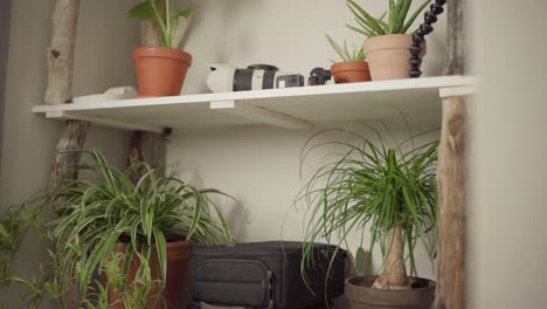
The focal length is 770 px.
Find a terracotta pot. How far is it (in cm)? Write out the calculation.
Position in the image: (389, 56)
Edge pixels: (368, 63), (424, 43)
Apparent size = √((424 − 368)² + (63 − 43)²) = 59 px
Actual size ≈ 14.8 cm
Distance from the camera = focal length × actual size ÷ apparent size = 770 × 14.8 ÷ 59 = 193.2 cm
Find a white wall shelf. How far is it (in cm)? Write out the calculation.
Position in the image: (271, 108)
Edge pixels: (36, 111), (475, 87)
Apparent size = √((475 − 36)² + (111 − 87)²) = 440 px
Actual size ≈ 118.7 cm
Distance from the camera = focal length × actual size ÷ apparent size = 770 × 118.7 ÷ 440 = 207.7 cm
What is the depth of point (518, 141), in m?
1.67
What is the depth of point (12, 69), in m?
2.15
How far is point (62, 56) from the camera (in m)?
2.22
